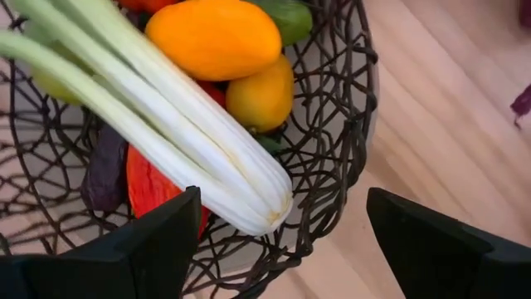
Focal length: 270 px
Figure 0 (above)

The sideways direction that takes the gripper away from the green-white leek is right.
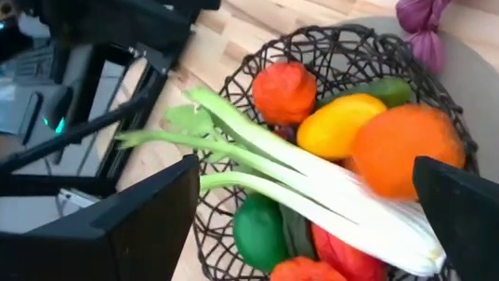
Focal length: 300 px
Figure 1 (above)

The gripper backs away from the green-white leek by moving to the left.
